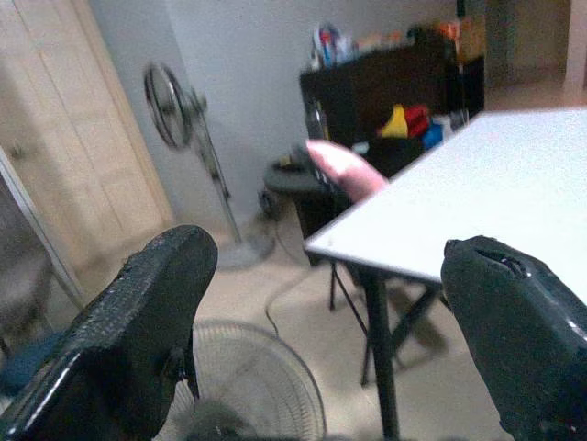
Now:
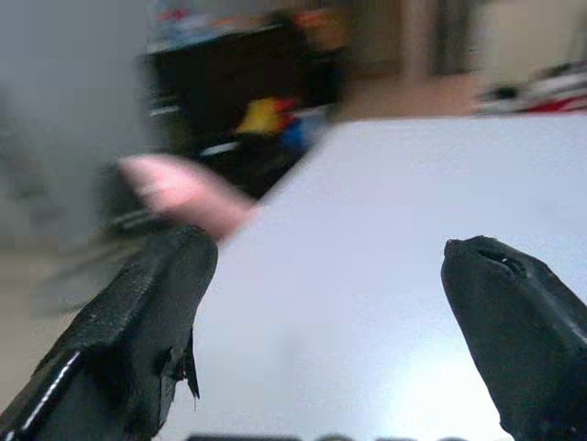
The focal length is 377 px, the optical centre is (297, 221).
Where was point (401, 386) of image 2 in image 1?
hidden
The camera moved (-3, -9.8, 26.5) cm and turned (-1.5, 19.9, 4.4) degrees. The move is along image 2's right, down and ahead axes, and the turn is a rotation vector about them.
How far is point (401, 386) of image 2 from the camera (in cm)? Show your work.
Same point in image 1: hidden, so can't triangulate
Depth ≈ 24.5 cm
